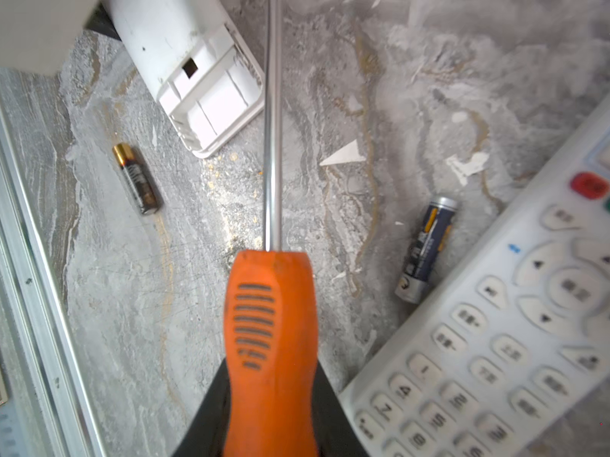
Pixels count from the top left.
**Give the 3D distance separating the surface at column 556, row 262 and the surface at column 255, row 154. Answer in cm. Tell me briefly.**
approx 12.1 cm

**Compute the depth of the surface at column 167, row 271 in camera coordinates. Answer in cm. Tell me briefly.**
It's 14.7 cm away.

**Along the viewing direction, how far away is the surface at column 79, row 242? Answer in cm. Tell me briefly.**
About 15.9 cm.

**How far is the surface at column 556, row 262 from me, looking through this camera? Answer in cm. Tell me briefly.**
I'd estimate 9.5 cm.

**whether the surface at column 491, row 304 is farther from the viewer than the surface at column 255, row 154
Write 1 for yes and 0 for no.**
0

